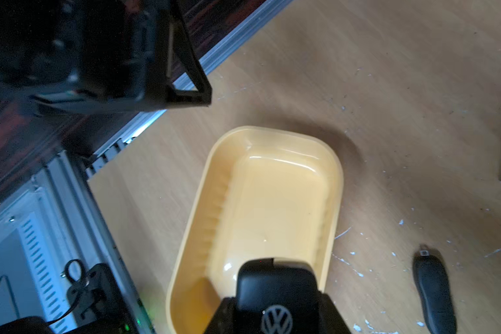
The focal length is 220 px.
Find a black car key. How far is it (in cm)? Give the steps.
Position in the image: (428, 269)
Opposite edges: (421, 298), (449, 291)
Apparent size = √((449 - 421)² + (298 - 291)²) = 29 px
Physical size ≈ 3.1 cm
Distance = focal length × physical size / apparent size = 220 × 3.1 / 29 = 23.5 cm
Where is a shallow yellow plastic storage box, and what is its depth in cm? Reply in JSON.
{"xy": [267, 200], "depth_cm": 31.5}
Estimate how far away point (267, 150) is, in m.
0.326
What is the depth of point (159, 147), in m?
0.370
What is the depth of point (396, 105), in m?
0.308
